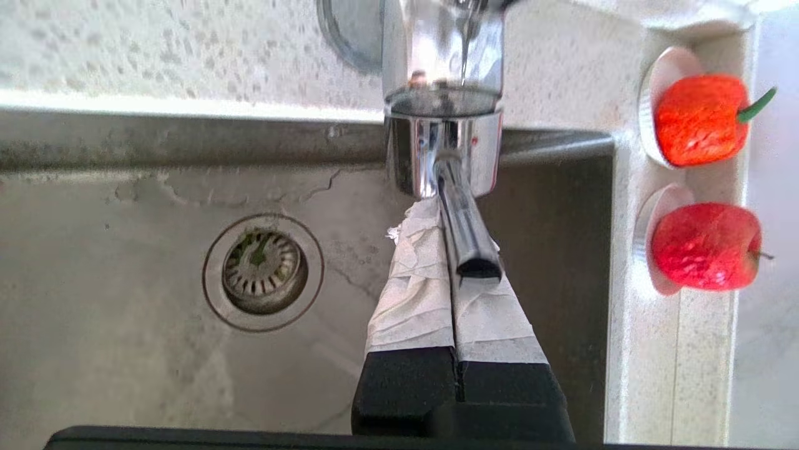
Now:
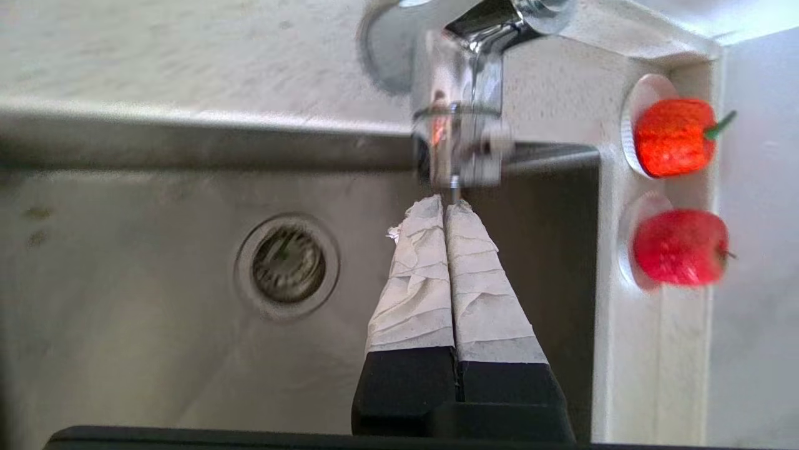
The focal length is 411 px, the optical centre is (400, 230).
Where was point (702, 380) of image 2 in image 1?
[726, 392]
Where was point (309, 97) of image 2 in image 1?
[257, 77]
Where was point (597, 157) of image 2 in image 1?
[611, 145]
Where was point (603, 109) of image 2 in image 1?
[618, 88]
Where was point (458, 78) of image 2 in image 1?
[443, 48]
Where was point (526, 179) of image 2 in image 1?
[530, 169]
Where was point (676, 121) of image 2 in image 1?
[704, 102]
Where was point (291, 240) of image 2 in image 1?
[267, 243]
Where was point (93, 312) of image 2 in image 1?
[34, 333]
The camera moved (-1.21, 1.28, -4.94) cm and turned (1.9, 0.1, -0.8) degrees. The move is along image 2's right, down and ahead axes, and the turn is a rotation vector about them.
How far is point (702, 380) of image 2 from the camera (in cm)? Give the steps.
Match in image 1: (726, 392)
Lens distortion: small
With the camera's turn undone = (726, 392) rotated by (-1.9, -0.1, 0.8) degrees = (727, 412)
Parallax in y = 412 - 380 = 32 px
Pixels from centre = 412 - 230 = 182 px
Depth = (focal length × move down - pixels from centre × move ahead) / parallax = (411 × 1.28 - 182 × (-4.94)) / 32 = (526.08 - (-899.08)) / 32 = 1425.16 / 32 = 44.5 cm
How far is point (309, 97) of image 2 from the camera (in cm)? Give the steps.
Match in image 1: (257, 77)
Lens distortion: small
With the camera's turn undone = (257, 77) rotated by (-1.9, -0.1, 0.8) degrees = (260, 90)
Parallax in x = 260 - 309 = -49 px
Pixels from centre = 260 - 400 = -140 px
Depth = (focal length × move right - pixels from centre × move ahead) / parallax = (411 × (-1.21) - (-140) × (-4.94)) / (-49) = (-497.31 - 691.6) / (-49) = -1188.91 / (-49) = 24.3 cm
